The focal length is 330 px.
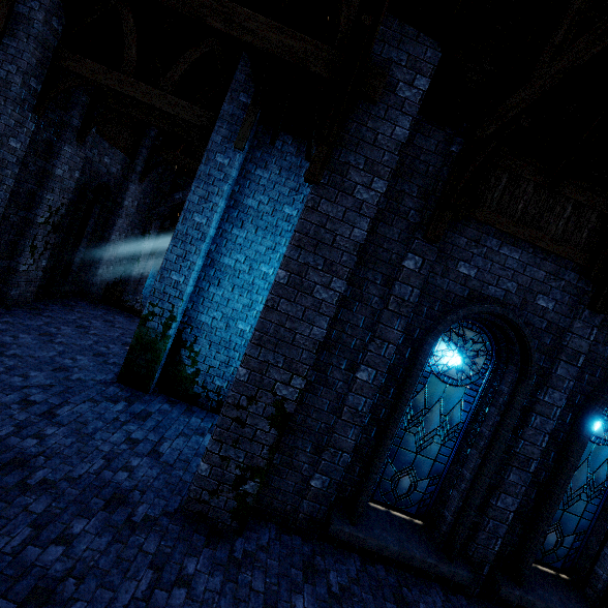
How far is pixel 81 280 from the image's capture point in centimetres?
1266

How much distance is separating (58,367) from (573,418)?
10425mm

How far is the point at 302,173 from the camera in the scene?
8109 millimetres

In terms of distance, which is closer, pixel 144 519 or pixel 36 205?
pixel 144 519

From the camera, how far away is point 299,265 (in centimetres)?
479

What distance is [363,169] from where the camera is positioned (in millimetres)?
4721

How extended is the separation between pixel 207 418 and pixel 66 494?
3.68 meters

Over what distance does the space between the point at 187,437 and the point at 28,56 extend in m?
9.29

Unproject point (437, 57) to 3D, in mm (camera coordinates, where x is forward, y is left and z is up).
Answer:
(4643, -1894, 3491)

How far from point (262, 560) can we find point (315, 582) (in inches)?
32.8

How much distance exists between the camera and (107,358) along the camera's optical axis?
29.8 ft

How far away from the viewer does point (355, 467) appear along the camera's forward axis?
555cm

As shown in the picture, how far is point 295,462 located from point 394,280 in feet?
11.2

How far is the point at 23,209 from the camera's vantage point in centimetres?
930

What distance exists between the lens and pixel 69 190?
1029cm

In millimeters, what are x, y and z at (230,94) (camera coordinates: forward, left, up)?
(7653, 1714, 4872)

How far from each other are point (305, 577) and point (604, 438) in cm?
582

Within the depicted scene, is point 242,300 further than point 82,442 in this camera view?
Yes

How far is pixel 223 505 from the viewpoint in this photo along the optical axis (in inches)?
197

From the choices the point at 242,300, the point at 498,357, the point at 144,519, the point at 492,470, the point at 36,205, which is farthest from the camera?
the point at 36,205

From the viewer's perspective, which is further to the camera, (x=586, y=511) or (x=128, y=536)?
(x=586, y=511)

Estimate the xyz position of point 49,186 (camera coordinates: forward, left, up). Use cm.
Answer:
(951, 732, 338)

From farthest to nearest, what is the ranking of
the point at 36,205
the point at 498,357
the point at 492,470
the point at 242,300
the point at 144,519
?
the point at 36,205 > the point at 242,300 > the point at 498,357 > the point at 492,470 > the point at 144,519
